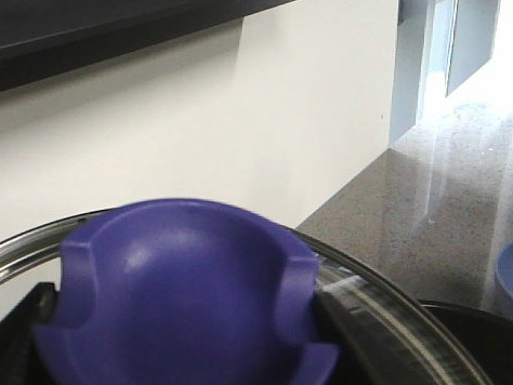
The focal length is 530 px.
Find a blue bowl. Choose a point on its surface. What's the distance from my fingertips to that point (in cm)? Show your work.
Where the fingertips would meet: pixel (182, 324), depth: about 11.6 cm
Blue bowl: pixel (180, 337), depth: about 11.0 cm
Ahead = object depth - fingertip depth = 11.0 - 11.6 = -0.6 cm
Right of the fingertips: about -0.1 cm
Down from the fingertips: about 0.1 cm
Straight-line distance = sqrt(ahead^2 + right^2 + down^2) = sqrt((-0.6)^2 + (-0.1)^2 + 0.1^2) = 0.6 cm
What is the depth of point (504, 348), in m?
0.347
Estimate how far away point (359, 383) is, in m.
0.096
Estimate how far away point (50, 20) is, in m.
0.286
